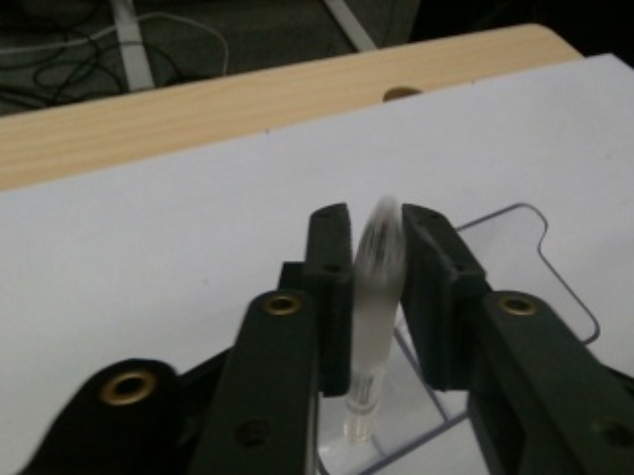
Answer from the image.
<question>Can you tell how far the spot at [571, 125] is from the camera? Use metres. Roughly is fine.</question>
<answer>0.37 m</answer>
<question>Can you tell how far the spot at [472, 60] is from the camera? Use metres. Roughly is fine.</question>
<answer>0.45 m</answer>
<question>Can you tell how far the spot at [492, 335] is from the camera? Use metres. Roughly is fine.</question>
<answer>0.06 m</answer>
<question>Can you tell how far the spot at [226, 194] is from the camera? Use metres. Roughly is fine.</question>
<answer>0.30 m</answer>
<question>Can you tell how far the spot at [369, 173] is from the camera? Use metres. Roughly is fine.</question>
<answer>0.32 m</answer>
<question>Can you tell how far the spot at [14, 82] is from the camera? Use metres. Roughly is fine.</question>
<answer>1.26 m</answer>
